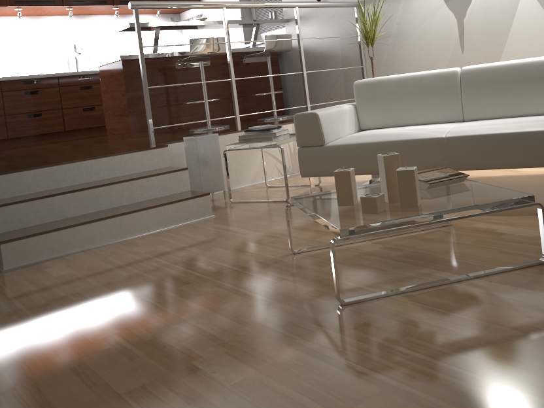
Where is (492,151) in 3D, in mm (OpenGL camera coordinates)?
(1134, 268, -2919)

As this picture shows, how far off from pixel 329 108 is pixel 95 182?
1.53 meters

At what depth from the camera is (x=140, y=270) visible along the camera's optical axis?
267 centimetres

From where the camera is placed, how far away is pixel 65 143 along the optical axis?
6161 mm

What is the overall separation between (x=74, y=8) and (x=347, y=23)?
3.45m

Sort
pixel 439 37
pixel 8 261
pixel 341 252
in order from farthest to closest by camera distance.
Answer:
pixel 439 37 > pixel 8 261 > pixel 341 252

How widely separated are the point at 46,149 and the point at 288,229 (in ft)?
11.9

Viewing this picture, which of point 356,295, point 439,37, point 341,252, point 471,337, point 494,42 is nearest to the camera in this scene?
point 471,337

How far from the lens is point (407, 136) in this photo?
3173 mm

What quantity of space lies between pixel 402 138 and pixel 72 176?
2.02 metres

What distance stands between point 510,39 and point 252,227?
2.52m

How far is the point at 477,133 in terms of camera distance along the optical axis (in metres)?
2.95

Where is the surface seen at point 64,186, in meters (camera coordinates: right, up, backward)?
(-1.28, 0.11, -3.58)

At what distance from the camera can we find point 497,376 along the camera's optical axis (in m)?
1.41

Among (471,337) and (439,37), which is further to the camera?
(439,37)

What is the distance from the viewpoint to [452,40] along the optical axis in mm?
4552

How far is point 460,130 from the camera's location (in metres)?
3.08

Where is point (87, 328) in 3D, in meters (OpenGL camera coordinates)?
(-0.63, -0.41, -2.06)

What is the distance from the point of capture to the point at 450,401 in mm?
1341

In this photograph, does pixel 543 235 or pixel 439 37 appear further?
pixel 439 37

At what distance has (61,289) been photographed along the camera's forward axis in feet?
8.35

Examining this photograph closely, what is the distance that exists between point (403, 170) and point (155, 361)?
103cm
